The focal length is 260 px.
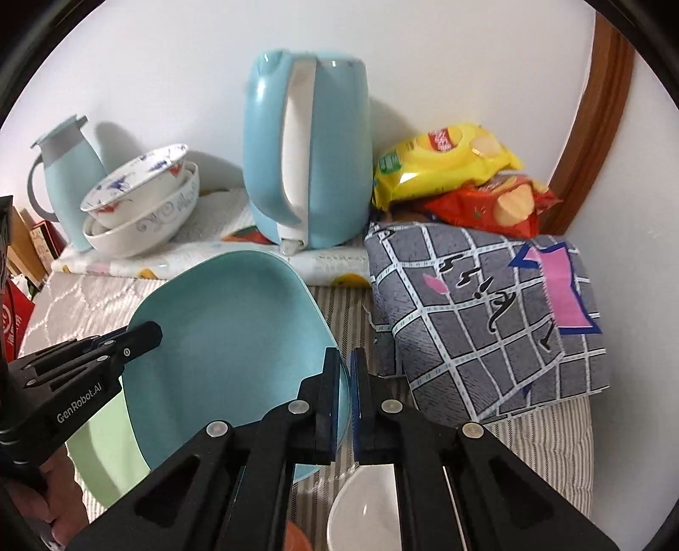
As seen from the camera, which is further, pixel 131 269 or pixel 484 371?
pixel 131 269

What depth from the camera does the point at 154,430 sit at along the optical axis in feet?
0.418

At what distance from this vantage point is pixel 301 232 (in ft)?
0.829

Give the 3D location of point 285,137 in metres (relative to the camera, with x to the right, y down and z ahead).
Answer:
(-0.049, -0.125, 0.185)

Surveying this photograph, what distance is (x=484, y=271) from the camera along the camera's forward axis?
8.22 inches

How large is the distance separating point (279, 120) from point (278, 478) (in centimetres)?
17.7

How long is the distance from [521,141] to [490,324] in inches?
12.75

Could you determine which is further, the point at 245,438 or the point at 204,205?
the point at 204,205

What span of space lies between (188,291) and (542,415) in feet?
1.107

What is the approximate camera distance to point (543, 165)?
0.321 m

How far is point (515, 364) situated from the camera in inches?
7.34

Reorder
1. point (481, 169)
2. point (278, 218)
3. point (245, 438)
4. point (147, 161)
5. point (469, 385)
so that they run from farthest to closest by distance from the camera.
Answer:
point (147, 161)
point (481, 169)
point (278, 218)
point (469, 385)
point (245, 438)

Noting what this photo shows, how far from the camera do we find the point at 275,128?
13.9cm

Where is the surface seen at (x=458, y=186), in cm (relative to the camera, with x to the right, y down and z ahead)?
(12.7, -11.5, 25.8)

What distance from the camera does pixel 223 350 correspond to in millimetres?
164

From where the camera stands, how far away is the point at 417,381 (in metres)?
0.166

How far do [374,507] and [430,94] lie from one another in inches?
17.93

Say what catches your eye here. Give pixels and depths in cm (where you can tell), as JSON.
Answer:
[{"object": "pale green plate", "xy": [106, 449]}, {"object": "grey checked folded cloth", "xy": [488, 322], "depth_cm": 20.1}, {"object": "white bowl", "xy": [361, 509]}]
